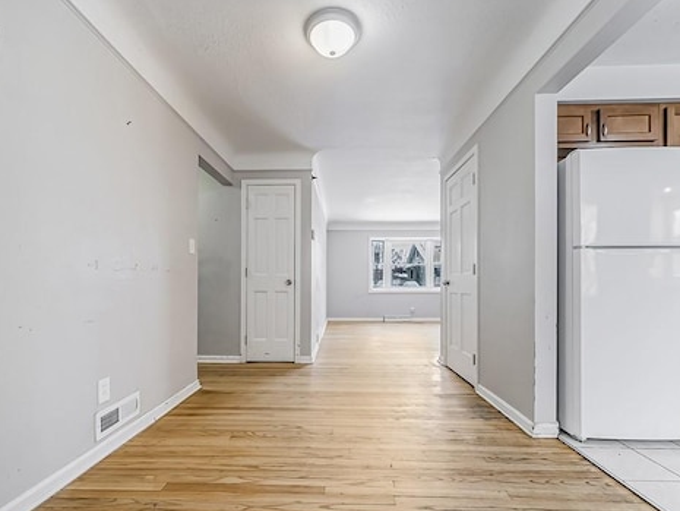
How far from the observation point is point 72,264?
1.70m

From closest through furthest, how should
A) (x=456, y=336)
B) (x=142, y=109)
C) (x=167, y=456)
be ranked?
(x=167, y=456) → (x=142, y=109) → (x=456, y=336)

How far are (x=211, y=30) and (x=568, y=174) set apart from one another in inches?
87.7

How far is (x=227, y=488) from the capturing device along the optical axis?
1.60 m

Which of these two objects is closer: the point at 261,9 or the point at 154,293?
the point at 261,9

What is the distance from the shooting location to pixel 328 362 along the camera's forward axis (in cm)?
438

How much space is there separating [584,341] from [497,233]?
0.98 metres

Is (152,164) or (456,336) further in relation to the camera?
(456,336)

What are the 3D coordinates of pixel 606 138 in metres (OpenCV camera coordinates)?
(1.79, -0.78, 2.63)

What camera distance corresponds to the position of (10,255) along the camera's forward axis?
4.51 ft

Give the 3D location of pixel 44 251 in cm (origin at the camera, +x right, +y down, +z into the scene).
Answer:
(-121, -1, 153)

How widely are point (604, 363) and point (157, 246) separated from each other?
2822mm

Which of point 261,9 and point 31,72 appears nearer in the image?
point 31,72

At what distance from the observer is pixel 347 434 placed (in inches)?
87.8

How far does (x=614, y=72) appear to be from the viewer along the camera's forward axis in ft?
8.56

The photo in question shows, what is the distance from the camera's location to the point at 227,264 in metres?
4.39

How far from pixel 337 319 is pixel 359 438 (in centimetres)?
706

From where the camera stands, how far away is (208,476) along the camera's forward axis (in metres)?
1.70

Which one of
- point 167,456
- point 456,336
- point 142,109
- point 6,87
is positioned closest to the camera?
point 6,87

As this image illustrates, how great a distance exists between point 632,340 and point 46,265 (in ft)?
9.62

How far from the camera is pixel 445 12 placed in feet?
6.79

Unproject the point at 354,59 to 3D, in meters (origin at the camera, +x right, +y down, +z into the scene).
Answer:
(0.09, -1.24, 2.49)

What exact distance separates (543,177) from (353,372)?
2.53 metres
